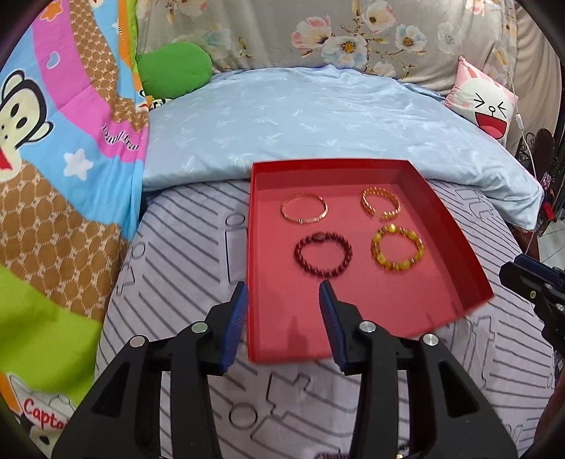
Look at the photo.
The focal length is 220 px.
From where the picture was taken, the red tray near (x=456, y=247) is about 199mm away.
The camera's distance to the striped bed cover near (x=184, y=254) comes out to 246mm.
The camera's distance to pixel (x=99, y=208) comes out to 252mm.
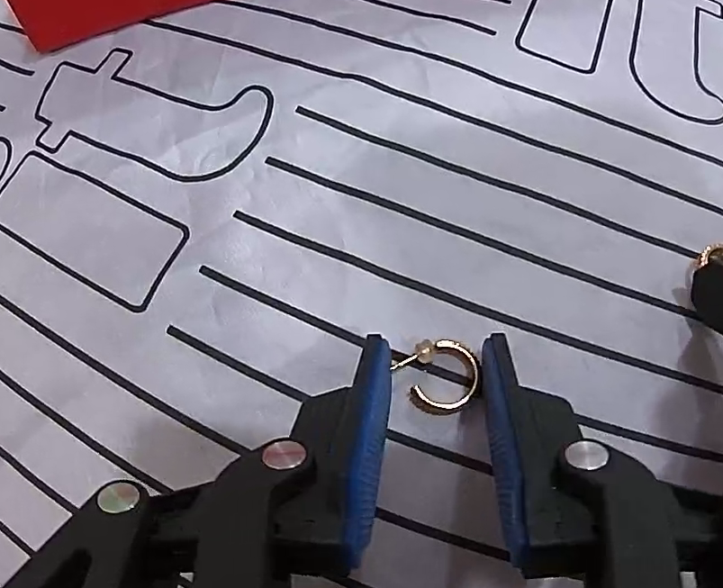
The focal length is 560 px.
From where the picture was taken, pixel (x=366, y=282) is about 141mm away.
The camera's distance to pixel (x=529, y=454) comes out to 83mm.
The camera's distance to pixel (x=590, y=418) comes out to 125mm.
